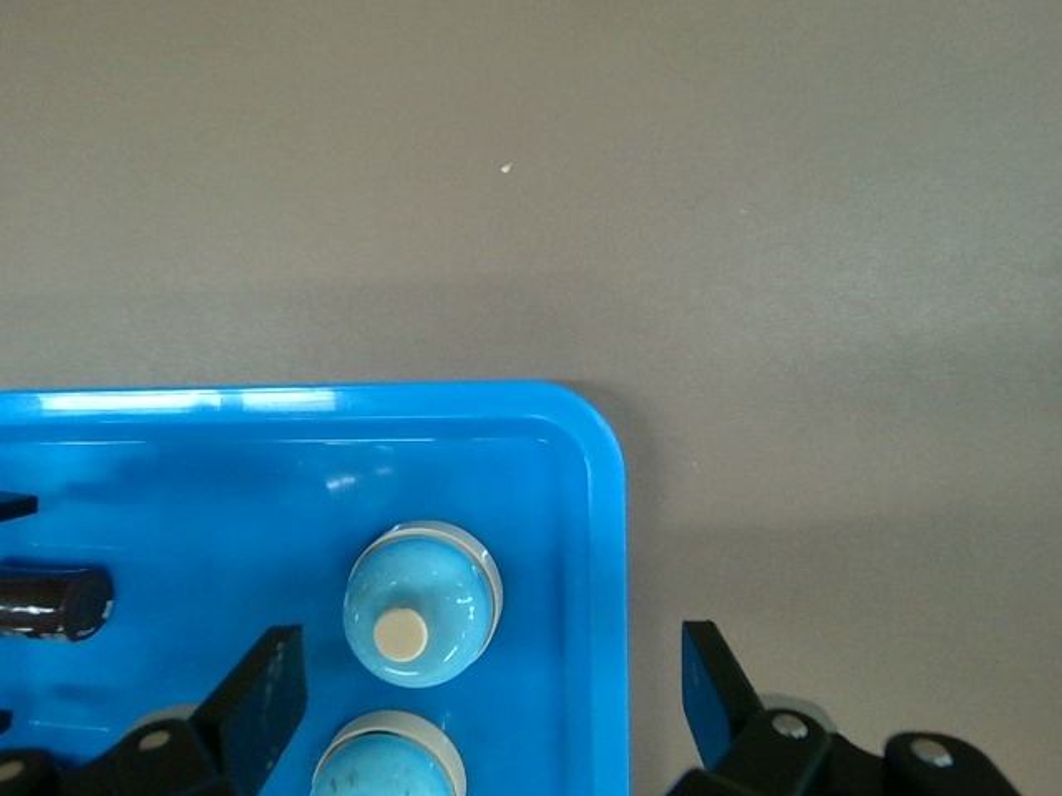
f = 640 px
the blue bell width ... 62 millimeters
